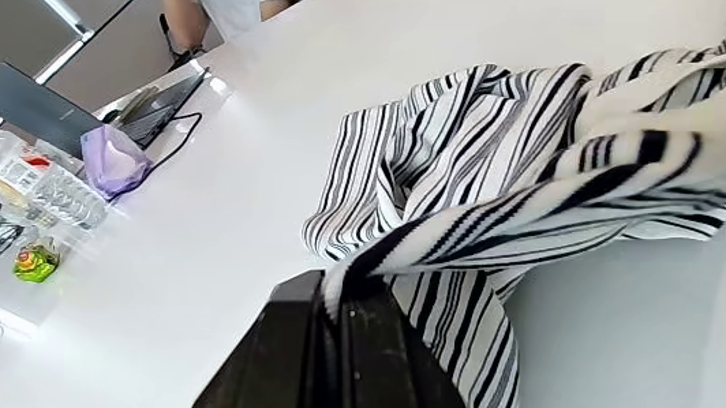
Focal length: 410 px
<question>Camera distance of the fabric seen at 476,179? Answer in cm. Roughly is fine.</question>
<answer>Around 21 cm</answer>
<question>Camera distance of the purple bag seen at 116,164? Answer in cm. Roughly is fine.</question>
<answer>Around 65 cm</answer>
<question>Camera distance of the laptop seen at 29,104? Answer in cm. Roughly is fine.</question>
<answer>Around 74 cm</answer>
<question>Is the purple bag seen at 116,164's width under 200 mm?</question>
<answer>Yes</answer>
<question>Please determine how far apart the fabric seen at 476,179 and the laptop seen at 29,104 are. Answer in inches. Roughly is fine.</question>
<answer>Around 34 in</answer>
